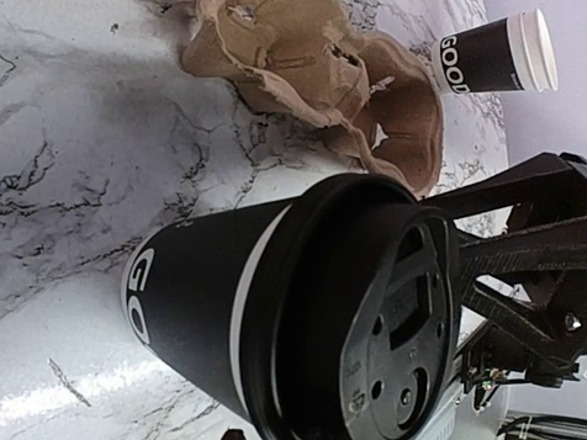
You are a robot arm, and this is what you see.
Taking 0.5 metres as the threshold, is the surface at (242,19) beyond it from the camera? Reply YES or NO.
NO.
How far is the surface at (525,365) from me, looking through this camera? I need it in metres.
0.488 metres.
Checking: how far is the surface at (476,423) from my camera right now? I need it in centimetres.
55.3 centimetres.
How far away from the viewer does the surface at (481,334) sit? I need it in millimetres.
519 millimetres.
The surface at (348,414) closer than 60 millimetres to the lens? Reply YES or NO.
NO.
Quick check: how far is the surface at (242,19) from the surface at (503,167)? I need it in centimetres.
54.5 centimetres.
